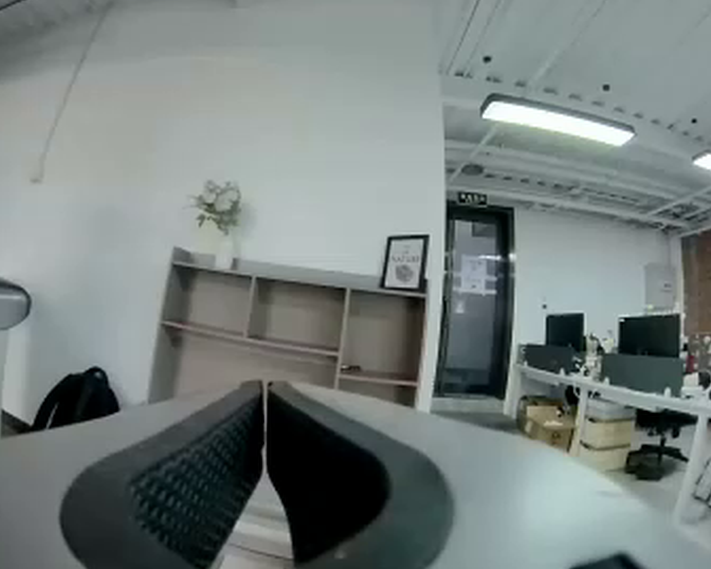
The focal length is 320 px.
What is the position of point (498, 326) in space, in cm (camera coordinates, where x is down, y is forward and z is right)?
(54.1, 401.7, 174.7)

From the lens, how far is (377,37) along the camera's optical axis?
4.233 feet

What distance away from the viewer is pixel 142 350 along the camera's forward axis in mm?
1034

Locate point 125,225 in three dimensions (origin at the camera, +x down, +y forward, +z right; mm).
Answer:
(-212, 1044, -910)

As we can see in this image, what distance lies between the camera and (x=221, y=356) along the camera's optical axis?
108.9 centimetres

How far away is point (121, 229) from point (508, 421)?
443.1 centimetres

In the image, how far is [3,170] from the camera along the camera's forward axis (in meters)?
0.921

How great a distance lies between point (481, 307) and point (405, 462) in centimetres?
421.3

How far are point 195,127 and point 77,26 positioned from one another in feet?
4.352

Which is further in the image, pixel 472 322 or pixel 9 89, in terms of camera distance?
pixel 472 322

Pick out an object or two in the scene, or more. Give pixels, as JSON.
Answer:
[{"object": "black bag", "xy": [79, 398]}]

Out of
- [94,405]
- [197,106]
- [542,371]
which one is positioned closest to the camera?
[94,405]

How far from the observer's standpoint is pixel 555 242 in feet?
13.508

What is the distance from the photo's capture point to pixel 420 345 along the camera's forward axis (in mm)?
1191

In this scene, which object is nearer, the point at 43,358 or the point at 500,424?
the point at 43,358

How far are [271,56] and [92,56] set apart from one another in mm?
1068

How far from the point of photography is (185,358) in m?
1.068

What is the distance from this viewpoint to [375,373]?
115.8 cm
